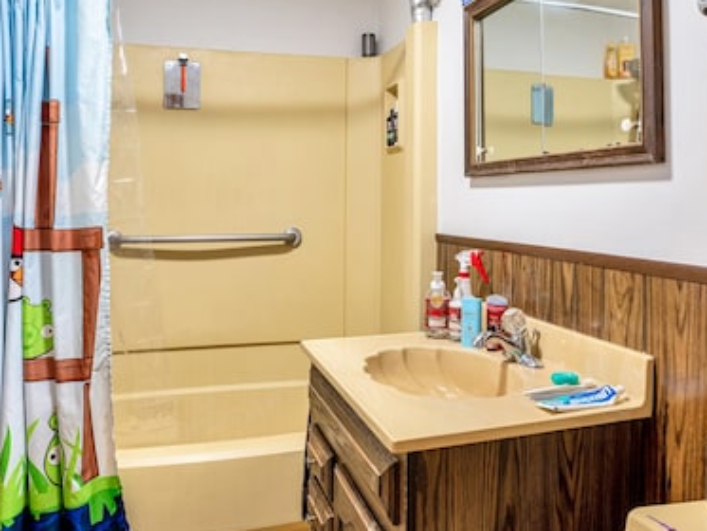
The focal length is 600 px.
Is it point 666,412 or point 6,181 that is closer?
point 666,412

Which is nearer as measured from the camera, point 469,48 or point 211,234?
point 469,48

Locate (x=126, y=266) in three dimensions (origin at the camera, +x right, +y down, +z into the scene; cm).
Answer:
(-77, 0, 206)

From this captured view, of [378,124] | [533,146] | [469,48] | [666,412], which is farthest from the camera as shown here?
[378,124]

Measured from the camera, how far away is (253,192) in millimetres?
2638

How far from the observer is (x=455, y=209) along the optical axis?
6.47 feet

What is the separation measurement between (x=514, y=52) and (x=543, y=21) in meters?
0.13

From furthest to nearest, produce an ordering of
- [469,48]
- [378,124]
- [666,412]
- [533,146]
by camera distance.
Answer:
[378,124] > [469,48] > [533,146] > [666,412]

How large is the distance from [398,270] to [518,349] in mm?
883

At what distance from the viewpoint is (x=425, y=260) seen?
2.10 meters

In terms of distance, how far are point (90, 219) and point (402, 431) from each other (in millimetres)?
1252

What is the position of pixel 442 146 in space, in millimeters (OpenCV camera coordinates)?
(308, -410, 2042)

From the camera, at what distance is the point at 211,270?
8.57 ft

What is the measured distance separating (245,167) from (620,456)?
193 centimetres

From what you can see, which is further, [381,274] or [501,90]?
[381,274]

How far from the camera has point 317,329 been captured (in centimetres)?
274

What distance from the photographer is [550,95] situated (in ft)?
4.80

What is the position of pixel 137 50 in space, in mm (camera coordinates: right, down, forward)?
(-876, -877, 2429)

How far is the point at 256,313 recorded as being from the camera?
2670mm

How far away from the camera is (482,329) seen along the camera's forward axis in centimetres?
162

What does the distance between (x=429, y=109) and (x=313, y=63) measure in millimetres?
804

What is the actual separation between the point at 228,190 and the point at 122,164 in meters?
0.70

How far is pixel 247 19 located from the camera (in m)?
2.61
